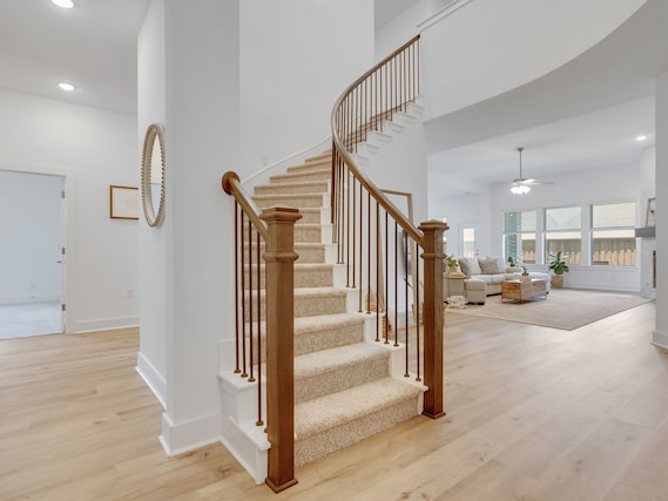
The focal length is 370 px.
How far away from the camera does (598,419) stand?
2.27 m

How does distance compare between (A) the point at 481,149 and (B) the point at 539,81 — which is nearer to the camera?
(B) the point at 539,81

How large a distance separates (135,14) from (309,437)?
330 centimetres

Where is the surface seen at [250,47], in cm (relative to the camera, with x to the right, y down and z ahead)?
(-108, -262, 478)

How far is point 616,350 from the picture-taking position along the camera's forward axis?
12.6 feet

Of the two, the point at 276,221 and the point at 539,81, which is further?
the point at 539,81

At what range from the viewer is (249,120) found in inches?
188

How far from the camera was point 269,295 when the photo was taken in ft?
5.25

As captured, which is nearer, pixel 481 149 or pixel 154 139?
pixel 154 139

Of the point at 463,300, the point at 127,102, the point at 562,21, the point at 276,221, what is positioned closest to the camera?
the point at 276,221

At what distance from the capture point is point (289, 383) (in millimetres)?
1609

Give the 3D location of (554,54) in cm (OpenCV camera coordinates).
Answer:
(219, -195, 381)

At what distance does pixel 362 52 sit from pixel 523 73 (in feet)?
9.23

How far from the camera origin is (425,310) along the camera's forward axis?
2.29 meters

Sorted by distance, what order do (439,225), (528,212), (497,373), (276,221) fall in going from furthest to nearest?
(528,212) → (497,373) → (439,225) → (276,221)

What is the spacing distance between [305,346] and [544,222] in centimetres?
1037

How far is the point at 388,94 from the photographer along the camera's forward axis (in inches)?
214

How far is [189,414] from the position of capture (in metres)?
1.89

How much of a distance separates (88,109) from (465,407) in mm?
5292

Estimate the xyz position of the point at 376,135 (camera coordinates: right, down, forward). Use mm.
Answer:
(525, -1453, 4736)

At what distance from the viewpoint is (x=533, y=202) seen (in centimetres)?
1067

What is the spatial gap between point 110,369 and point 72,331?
72.6 inches

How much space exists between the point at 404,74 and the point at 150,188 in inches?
161
